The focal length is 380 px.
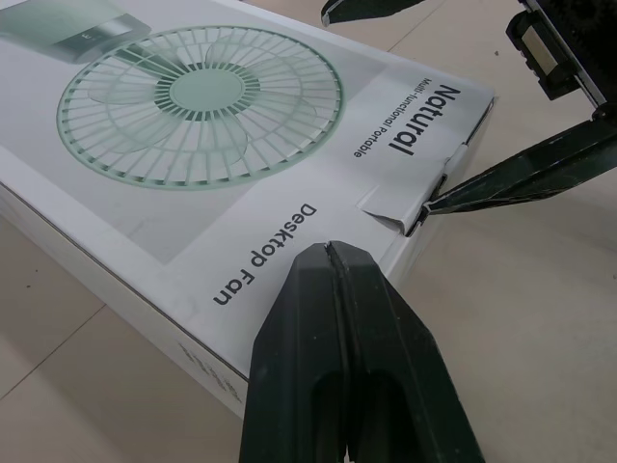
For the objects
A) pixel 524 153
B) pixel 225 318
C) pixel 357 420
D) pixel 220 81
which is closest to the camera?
pixel 357 420

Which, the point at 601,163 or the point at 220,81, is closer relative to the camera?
the point at 601,163

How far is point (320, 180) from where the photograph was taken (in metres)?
0.12

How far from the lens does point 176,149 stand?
0.13 meters

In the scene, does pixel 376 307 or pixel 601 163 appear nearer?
pixel 376 307

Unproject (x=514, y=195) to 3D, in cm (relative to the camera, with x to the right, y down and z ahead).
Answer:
(6.3, -1.1, 11.6)

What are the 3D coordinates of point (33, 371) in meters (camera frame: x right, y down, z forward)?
(-0.117, 0.060, 0.157)

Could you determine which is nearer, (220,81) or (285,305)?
(285,305)

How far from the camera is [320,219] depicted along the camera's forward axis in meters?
0.12

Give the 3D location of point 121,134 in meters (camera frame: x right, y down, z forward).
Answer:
(-0.066, -0.034, 0.132)

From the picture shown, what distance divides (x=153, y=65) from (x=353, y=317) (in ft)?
0.48

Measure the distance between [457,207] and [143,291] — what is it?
9.7 cm

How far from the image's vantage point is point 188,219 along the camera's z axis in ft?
0.37

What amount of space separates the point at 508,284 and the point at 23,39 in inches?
10.16

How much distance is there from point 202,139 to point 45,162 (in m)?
0.05

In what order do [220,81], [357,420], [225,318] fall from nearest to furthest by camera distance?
[357,420] < [225,318] < [220,81]

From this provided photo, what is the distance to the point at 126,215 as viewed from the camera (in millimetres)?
112

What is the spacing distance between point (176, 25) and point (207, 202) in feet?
0.38

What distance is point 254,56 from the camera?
167 millimetres

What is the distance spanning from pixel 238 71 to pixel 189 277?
0.10 m

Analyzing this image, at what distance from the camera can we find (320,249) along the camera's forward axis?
105 mm

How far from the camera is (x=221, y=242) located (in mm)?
108

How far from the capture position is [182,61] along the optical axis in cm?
16.2
